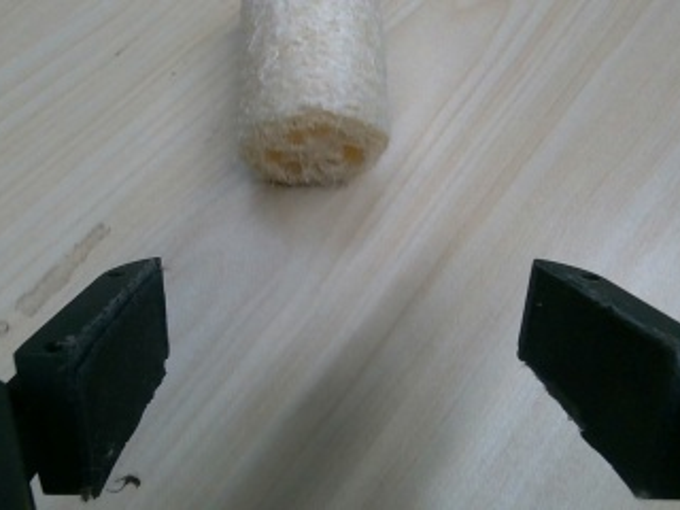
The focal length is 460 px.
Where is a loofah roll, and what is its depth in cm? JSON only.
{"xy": [315, 100], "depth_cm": 12.3}
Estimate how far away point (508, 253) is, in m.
0.157
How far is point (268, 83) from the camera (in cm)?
13.0
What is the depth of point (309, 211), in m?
0.163
